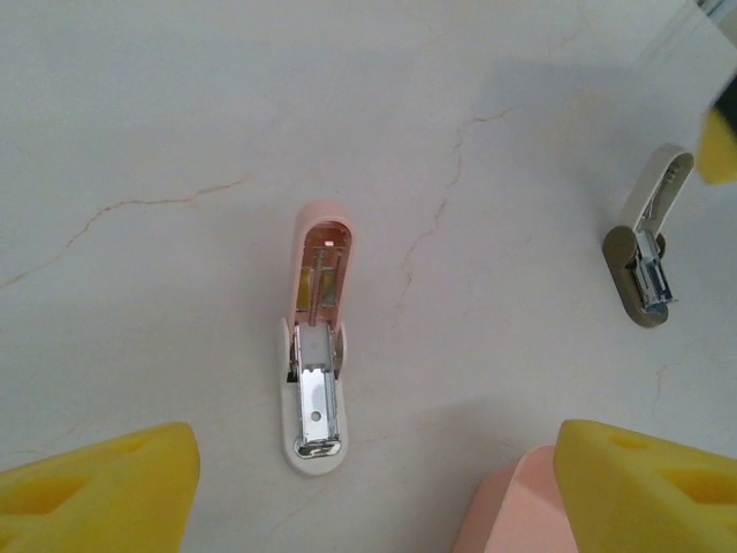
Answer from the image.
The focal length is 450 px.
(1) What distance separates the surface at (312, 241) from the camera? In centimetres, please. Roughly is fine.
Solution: 17 centimetres
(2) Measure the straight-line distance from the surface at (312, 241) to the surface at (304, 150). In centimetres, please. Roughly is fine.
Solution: 12 centimetres
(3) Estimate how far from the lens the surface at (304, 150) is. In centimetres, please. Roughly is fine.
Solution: 28 centimetres
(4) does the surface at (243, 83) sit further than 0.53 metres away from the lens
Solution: nope
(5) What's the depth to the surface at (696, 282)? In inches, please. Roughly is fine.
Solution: 13 inches
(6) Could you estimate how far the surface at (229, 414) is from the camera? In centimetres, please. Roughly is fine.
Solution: 19 centimetres
